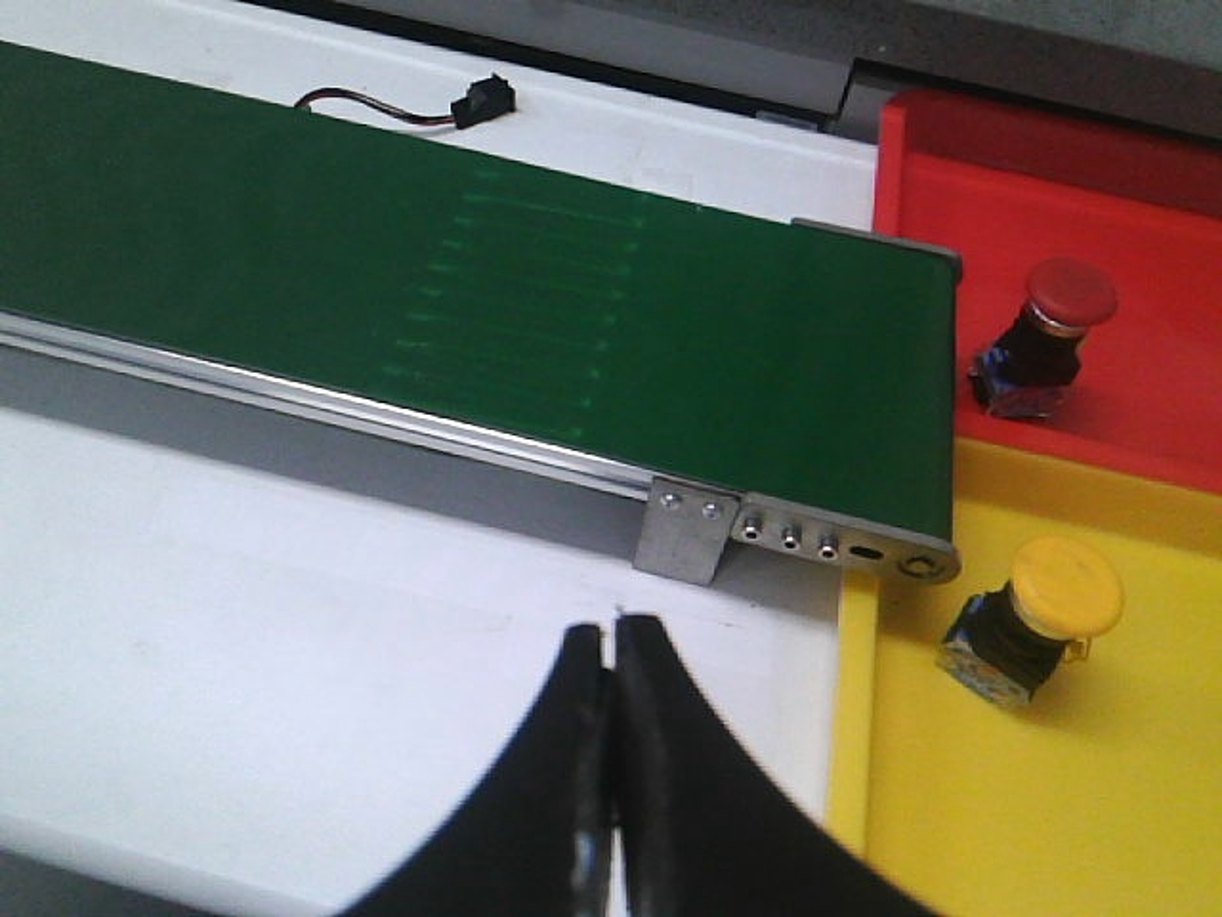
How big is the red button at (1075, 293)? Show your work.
Real span: about 3.6 cm
Endpoints: (1030, 293), (1116, 293)
Span in the image = 1116 - 1030 = 86 px
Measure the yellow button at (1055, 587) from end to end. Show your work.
Real span: about 3.6 cm
Endpoints: (1012, 587), (1121, 587)
Span in the image = 1121 - 1012 = 109 px
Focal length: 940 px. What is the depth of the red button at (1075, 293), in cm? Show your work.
Depth = focal length * real span / span in the image = 940 * 3.6 / 86 = 39.3 cm
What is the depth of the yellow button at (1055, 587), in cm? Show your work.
Depth = focal length * real span / span in the image = 940 * 3.6 / 109 = 31.0 cm
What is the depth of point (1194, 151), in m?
0.530
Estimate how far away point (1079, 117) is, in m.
0.536
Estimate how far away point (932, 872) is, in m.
0.335
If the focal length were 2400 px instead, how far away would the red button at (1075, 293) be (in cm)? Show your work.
Depth = focal length * real span / span in the image = 2400 * 3.6 / 86 = 100.5 cm
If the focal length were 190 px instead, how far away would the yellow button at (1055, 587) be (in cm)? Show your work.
Depth = focal length * real span / span in the image = 190 * 3.6 / 109 = 6.3 cm
